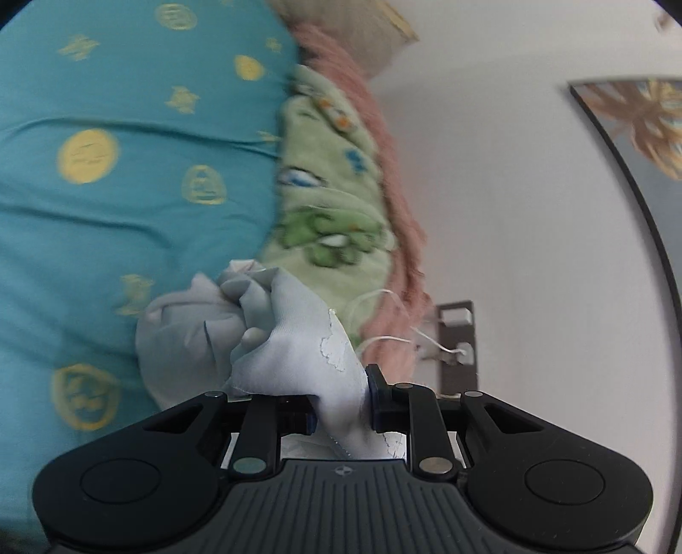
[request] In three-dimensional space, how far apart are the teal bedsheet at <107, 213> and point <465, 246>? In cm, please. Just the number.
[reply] 72.7
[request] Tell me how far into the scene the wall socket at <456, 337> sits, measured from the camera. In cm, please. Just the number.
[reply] 65.9
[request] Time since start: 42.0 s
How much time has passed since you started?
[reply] 42.0 s have passed since the start.
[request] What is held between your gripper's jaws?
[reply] A pale grey cloth
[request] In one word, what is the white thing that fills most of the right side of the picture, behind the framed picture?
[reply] Wall
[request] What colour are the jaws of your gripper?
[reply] Your gripper's jaws are black.
